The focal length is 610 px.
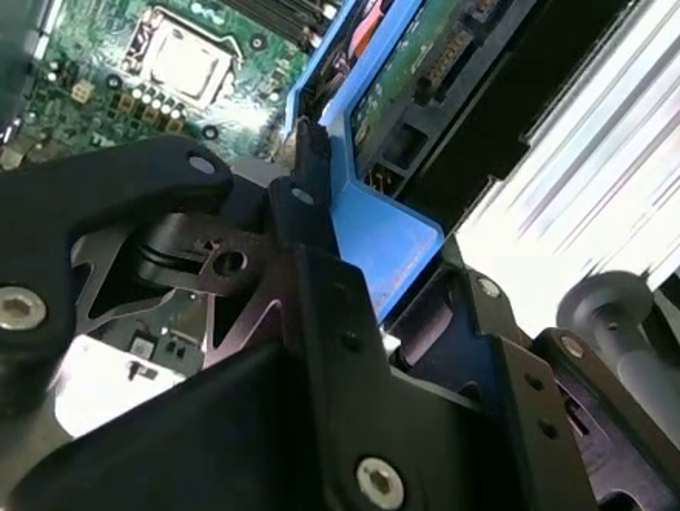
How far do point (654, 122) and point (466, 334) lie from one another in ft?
1.36

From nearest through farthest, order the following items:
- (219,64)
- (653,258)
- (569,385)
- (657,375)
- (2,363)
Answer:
(2,363) → (569,385) → (219,64) → (657,375) → (653,258)

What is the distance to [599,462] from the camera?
4.23 inches

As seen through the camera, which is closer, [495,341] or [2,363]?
[2,363]

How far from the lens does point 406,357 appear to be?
0.427 feet

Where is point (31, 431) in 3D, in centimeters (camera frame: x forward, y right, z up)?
(6.7, -3.4, -2.0)

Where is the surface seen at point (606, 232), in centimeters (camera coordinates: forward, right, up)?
(50.4, 21.8, 1.9)

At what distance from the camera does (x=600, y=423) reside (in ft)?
0.36

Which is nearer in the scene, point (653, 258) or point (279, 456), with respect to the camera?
point (279, 456)

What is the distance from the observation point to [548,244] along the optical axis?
0.51 m

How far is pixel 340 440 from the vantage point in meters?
0.07

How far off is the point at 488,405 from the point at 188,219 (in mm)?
56

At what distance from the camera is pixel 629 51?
0.43 meters

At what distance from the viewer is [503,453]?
0.08 metres

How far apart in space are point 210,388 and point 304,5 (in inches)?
13.94

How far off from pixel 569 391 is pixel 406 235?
0.04 metres

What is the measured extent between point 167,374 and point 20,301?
0.30m

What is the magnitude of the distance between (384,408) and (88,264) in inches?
1.97

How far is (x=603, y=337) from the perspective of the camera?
51.7cm

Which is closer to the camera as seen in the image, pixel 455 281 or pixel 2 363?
pixel 2 363

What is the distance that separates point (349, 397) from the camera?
0.07m

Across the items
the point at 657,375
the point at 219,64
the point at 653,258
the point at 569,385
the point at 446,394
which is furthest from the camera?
the point at 653,258

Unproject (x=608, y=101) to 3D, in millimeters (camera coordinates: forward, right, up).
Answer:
(445, 196, 113)
